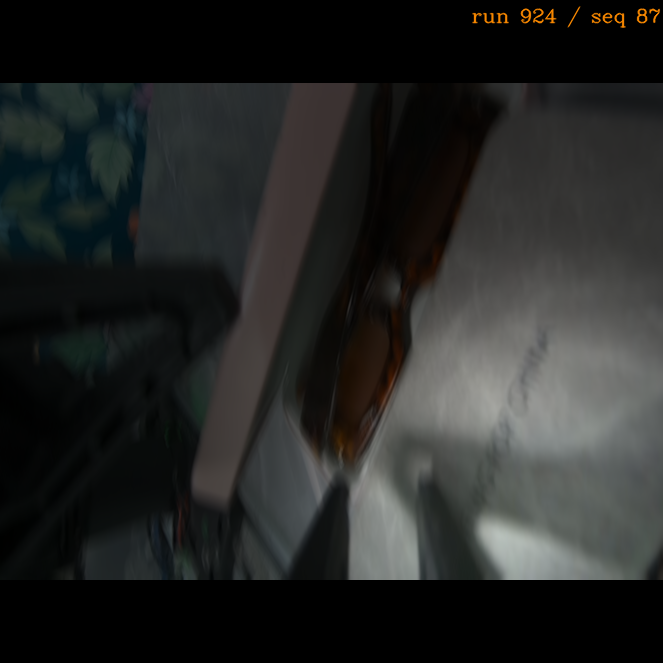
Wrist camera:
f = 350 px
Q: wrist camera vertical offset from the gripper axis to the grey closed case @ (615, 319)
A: 5.4 centimeters up.
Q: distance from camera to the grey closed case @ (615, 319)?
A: 6.9 centimeters.
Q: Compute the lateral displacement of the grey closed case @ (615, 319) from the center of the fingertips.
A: 4.8 centimeters to the right.
